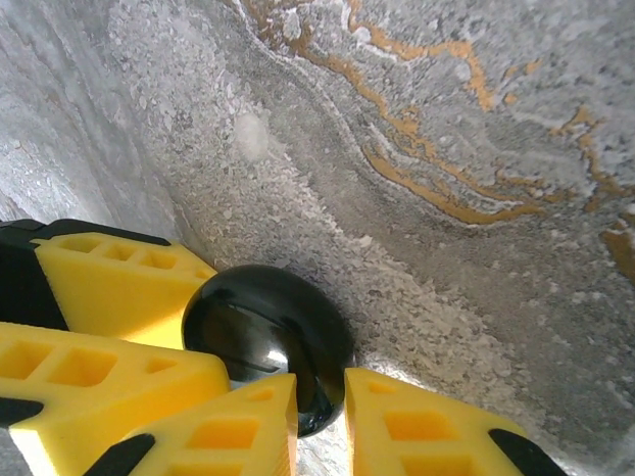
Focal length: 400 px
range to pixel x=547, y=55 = 5.8 centimetres
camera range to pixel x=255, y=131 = 9.9 centimetres
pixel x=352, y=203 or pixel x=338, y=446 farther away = pixel x=338, y=446
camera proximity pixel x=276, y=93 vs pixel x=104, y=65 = pixel x=276, y=93
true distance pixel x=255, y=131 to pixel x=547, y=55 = 6.4 centimetres
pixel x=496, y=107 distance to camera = 6.4 centimetres
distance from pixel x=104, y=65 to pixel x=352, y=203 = 10.2 centimetres
